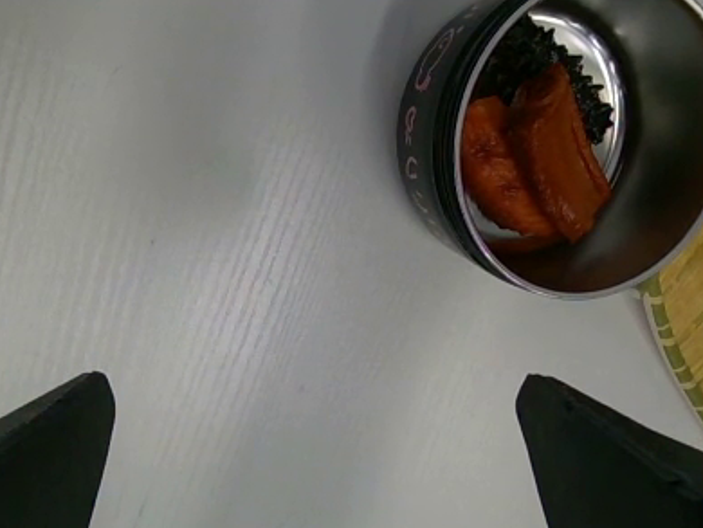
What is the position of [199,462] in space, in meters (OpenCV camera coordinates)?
(-0.069, 0.089, 0.311)

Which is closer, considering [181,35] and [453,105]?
[453,105]

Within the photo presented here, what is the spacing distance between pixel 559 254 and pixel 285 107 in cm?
13.3

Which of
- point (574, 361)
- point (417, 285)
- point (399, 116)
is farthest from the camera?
point (574, 361)

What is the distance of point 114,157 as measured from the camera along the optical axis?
0.27m

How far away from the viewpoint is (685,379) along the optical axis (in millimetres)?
368

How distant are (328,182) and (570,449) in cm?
19.4

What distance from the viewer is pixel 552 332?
348 millimetres

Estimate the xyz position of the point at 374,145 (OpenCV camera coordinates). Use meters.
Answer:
(0.009, -0.050, 0.299)

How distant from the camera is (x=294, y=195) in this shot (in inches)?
11.58

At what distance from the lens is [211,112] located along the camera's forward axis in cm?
27.7

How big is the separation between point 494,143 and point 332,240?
7.8cm

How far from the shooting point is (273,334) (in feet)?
1.00

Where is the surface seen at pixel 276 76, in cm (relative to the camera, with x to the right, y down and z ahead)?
(-3.0, -7.4, 28.1)

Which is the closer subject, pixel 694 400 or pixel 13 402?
pixel 13 402

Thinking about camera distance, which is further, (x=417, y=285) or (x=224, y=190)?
(x=417, y=285)

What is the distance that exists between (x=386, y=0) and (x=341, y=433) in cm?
19.0

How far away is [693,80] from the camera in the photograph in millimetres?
277

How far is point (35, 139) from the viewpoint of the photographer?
260mm

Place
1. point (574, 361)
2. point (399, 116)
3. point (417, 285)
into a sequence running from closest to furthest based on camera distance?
1. point (399, 116)
2. point (417, 285)
3. point (574, 361)

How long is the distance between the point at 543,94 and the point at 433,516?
213 mm

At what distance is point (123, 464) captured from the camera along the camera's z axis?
0.30 m

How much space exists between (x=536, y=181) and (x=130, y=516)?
0.749 feet
